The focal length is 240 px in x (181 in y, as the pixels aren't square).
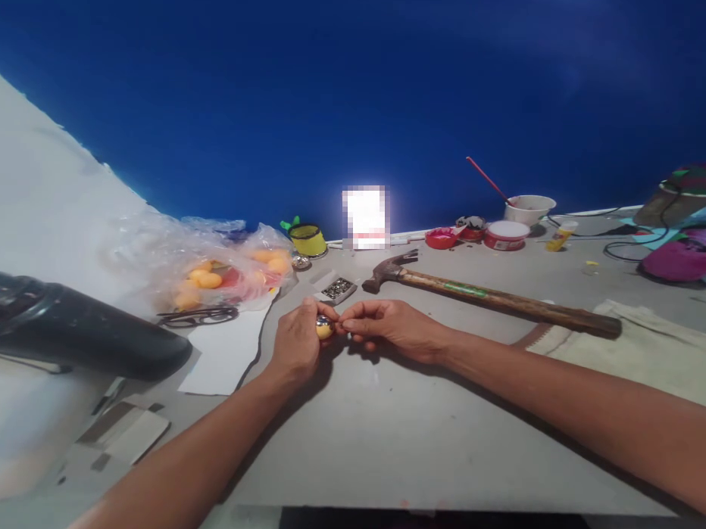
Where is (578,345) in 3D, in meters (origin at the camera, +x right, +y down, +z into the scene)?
(0.268, 0.128, 0.294)

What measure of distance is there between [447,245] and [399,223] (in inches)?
4.46

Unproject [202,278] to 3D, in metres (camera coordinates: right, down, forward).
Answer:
(-0.303, 0.038, 0.473)

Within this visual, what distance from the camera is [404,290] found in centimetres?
40.5

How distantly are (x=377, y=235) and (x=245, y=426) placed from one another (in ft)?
1.36

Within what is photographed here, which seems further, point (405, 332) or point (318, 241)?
point (318, 241)

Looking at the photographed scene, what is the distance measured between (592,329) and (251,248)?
53.4cm

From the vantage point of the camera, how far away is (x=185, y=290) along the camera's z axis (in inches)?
17.24

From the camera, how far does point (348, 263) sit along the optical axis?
0.48 metres

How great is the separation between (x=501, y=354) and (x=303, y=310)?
21.2 cm

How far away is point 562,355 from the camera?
286 millimetres

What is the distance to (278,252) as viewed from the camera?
0.47 meters

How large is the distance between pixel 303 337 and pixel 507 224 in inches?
17.16

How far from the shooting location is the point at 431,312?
1.206 ft

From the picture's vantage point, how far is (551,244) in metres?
0.43

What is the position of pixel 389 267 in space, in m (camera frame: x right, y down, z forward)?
(0.065, 0.007, 0.427)

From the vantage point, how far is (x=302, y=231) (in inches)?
19.57

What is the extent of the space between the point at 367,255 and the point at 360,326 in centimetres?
25.7

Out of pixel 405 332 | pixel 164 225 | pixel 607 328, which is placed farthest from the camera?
pixel 164 225

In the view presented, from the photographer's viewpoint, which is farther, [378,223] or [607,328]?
[378,223]

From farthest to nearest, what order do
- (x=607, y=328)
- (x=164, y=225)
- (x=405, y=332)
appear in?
(x=164, y=225) → (x=607, y=328) → (x=405, y=332)

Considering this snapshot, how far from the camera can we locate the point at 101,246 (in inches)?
14.21
